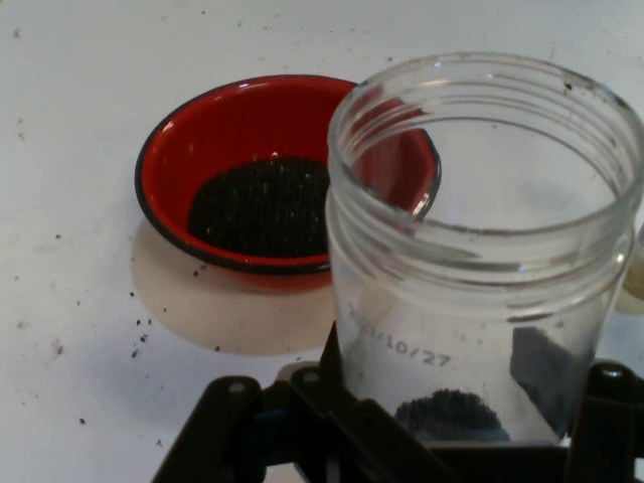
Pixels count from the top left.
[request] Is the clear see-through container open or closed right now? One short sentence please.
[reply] It's open, with no lid on.
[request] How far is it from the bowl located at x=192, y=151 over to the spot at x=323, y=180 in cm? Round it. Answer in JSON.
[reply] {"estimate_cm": 8}
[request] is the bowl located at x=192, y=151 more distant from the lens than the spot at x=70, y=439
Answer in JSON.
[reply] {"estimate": true}
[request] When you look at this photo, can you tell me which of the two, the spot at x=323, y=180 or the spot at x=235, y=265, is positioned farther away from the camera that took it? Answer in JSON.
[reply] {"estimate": "spot at x=323, y=180"}
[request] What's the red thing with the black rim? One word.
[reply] Bowl
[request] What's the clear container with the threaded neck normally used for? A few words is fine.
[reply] Storing food or dry goods
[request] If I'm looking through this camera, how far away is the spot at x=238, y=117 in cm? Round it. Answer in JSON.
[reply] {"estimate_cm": 37}
